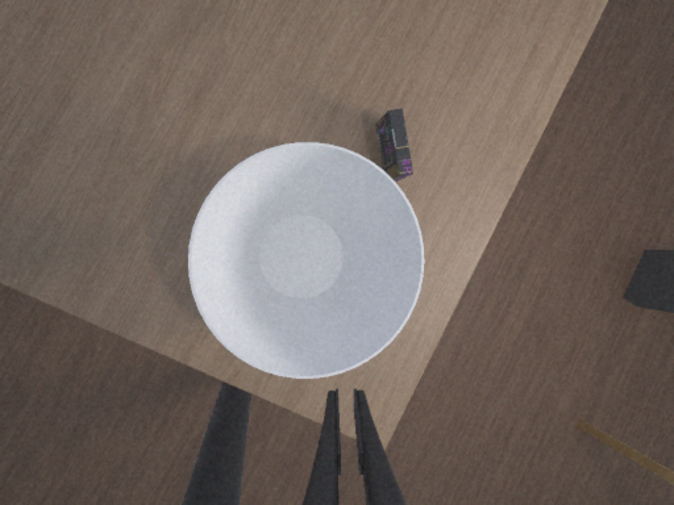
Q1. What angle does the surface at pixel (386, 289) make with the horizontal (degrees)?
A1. Approx. 65 deg

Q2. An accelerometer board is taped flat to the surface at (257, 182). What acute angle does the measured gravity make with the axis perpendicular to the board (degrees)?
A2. Approx. 66 deg

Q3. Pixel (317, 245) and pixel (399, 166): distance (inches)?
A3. Approx. 5.8 inches

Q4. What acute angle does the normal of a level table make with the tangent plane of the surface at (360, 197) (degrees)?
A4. Approx. 26 deg

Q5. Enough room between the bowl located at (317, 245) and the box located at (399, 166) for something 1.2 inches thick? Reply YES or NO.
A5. YES

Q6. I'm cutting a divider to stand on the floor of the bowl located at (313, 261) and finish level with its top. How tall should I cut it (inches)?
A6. Approx. 4.8 inches

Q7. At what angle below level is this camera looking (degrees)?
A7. Approx. 79 deg

